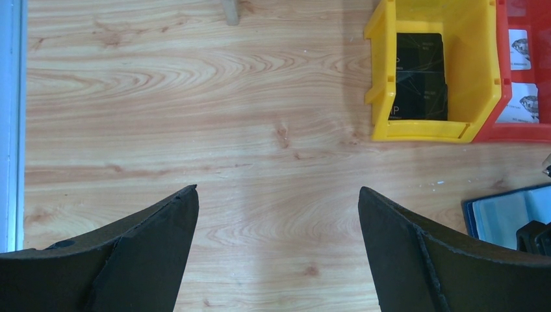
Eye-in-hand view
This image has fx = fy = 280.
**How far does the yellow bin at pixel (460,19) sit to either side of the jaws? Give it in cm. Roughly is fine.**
right 22

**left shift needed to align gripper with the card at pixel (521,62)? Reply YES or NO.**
NO

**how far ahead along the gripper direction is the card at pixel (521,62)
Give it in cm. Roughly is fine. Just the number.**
25

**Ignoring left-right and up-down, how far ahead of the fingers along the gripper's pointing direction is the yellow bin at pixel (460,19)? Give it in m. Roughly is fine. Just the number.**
0.27

